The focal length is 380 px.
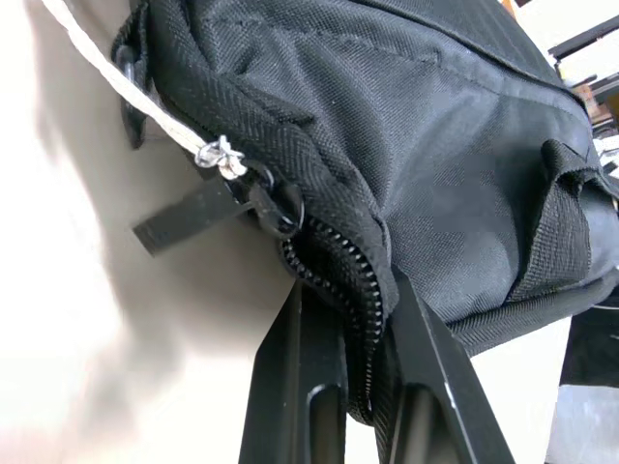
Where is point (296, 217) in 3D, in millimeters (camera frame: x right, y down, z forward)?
(-2, -2, 64)

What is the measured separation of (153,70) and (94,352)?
6.3 centimetres

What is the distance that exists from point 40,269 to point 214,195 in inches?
1.76

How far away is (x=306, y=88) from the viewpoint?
8.8 cm

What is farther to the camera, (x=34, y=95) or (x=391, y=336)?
(x=34, y=95)

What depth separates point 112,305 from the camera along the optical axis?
3.51 inches

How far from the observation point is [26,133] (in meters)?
0.09

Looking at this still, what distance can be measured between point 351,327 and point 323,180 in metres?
0.03

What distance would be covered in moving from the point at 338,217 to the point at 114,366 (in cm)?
6.5

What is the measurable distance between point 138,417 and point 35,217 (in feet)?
0.17

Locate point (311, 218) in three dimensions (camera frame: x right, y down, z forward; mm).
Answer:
(0, -2, 64)

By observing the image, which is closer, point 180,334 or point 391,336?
point 391,336

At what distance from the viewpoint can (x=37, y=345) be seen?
0.08 metres

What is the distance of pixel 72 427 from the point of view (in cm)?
8.0

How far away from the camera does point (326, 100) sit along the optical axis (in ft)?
0.30

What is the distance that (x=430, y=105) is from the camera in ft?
0.39

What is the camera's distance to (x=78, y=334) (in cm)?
8.4

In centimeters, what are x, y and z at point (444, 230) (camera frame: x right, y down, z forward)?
(3.8, 0.0, 10.8)

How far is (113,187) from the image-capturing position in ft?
0.30
